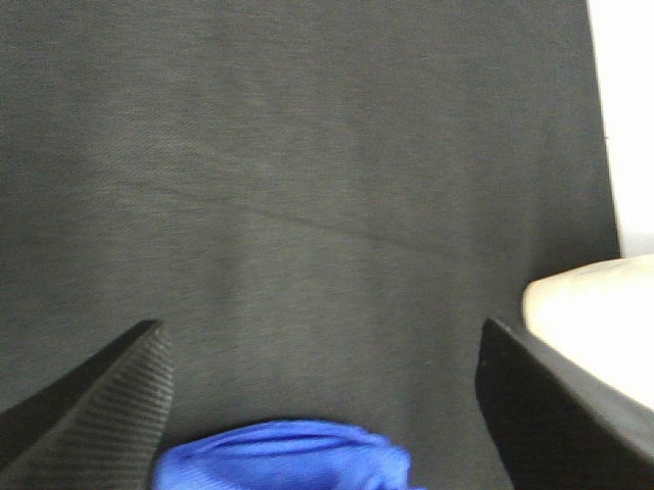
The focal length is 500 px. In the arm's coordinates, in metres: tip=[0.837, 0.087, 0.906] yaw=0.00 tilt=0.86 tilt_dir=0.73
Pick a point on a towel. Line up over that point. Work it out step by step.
Towel: at (286, 455)
Spot straight below the gripper: (87, 328)
Error right in the image ≈ 0.112 m
Error up in the image ≈ -0.074 m
Image right, in the arm's axes = (cos(yaw), sin(yaw)) = (cos(0.00), sin(0.00)) = (1.000, 0.000)
Image up, in the arm's axes = (-sin(yaw), cos(yaw)) = (0.000, 1.000)
Move = error right * image right + error up * image up = 0.112 * (1.000, 0.000) + (-0.074) * (0.000, 1.000) = (0.112, -0.074) m
Goal = tip + move = (0.837, 0.087) + (0.112, -0.074) = (0.949, 0.013) m
Length of the move = sqrt(0.112^2 + (-0.074)^2) = 0.134 m
Lined up already (within 0.02 m)? 0.134 >= 0.02, so no
